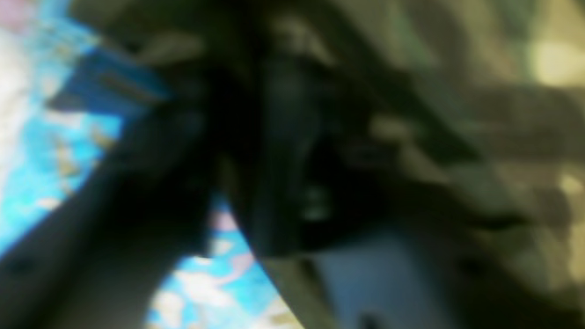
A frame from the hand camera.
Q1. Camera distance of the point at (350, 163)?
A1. approximately 0.084m

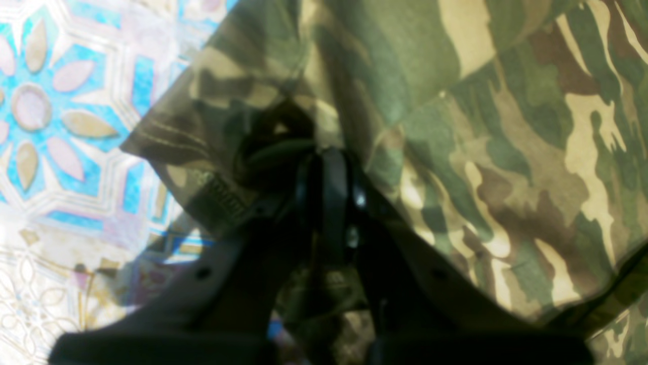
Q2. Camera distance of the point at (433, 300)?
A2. approximately 0.057m

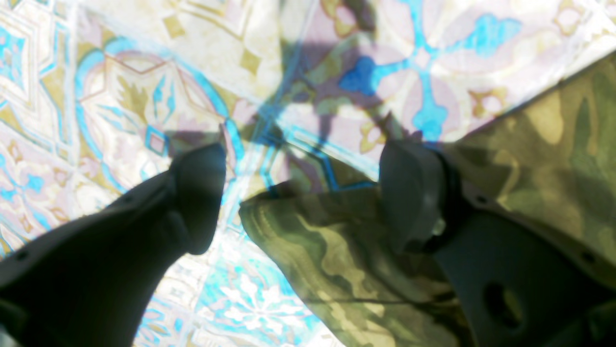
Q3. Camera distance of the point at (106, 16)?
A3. approximately 0.097m

